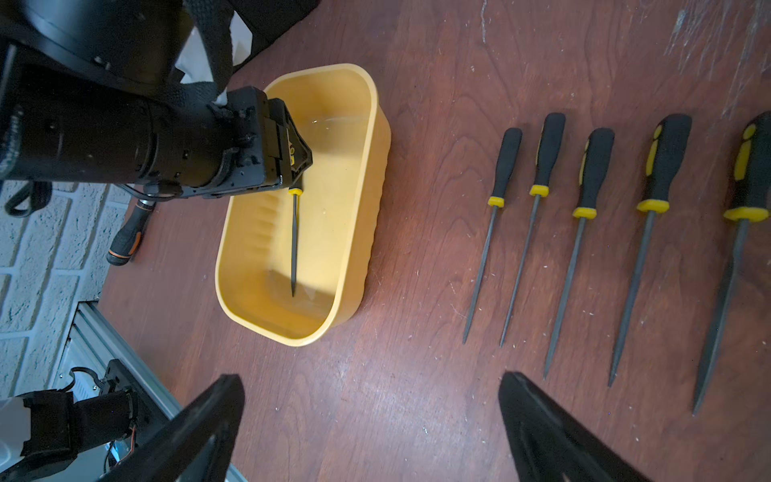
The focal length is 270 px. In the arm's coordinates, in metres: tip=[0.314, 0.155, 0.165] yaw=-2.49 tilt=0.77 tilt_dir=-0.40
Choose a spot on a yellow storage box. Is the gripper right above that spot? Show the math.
Yellow storage box: pixel (330, 96)
Spot straight below the gripper: (452, 333)
Error right in the picture ≈ -0.114 m
Error up in the picture ≈ 0.225 m
Picture right, in the arm's axes = (cos(yaw), sin(yaw)) = (cos(-2.49), sin(-2.49)) = (-0.795, -0.606)
Picture up, in the arm's axes = (-sin(yaw), cos(yaw)) = (0.606, -0.795)
Move = error right · picture right + error up · picture up = -0.114 · (-0.795, -0.606) + 0.225 · (0.606, -0.795) = (0.227, -0.110) m
New position = tip + move = (0.314, 0.155) + (0.227, -0.110) = (0.541, 0.045) m
Length of the move = √(0.227² + (-0.110)²) = 0.252 m
Lined up (within 0.02 m)? 0.252 ≥ 0.02, so no
